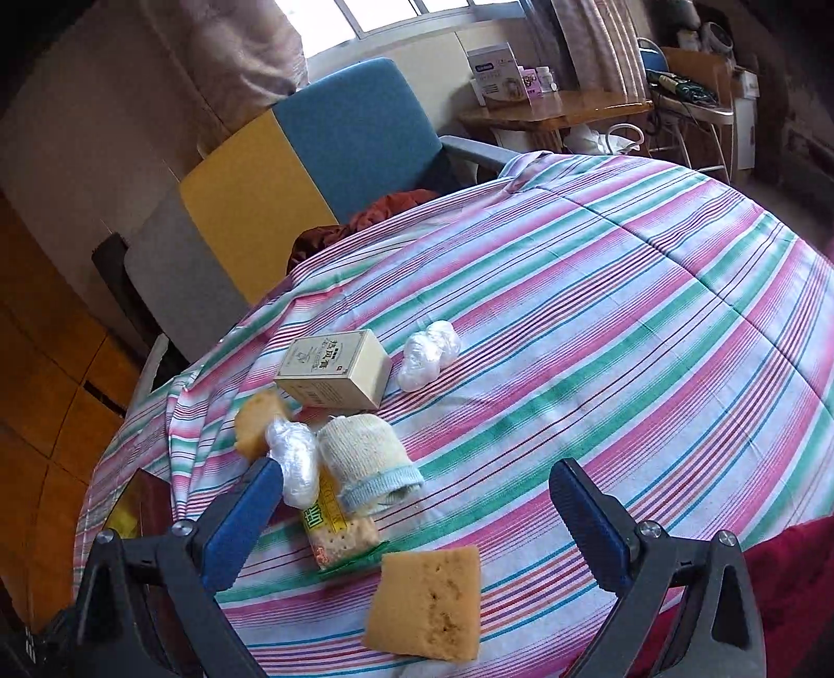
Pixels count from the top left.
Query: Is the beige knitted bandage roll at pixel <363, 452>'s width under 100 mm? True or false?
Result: true
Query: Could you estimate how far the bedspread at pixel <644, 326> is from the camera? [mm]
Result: Maybe 218 mm.
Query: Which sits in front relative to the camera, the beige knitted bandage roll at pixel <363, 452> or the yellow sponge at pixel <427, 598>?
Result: Closer: the yellow sponge
